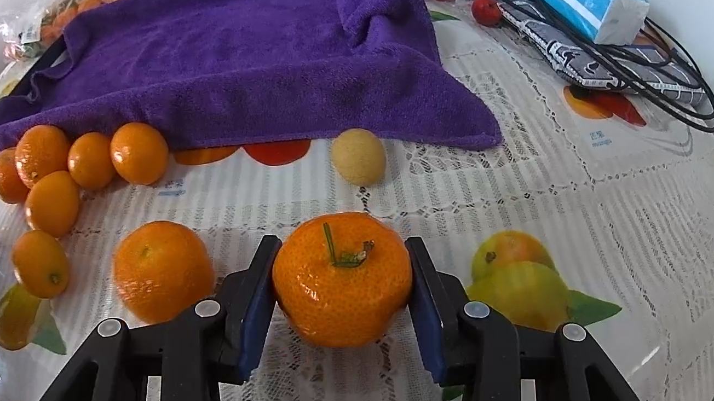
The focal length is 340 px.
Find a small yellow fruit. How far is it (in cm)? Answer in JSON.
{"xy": [358, 156], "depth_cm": 14.6}
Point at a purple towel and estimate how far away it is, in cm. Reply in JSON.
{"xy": [276, 50], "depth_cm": 23.1}
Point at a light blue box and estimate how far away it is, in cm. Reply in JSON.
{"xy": [602, 5], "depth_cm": 19.2}
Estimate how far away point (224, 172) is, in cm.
16.7
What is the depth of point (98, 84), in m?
0.230
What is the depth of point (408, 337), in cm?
10.8
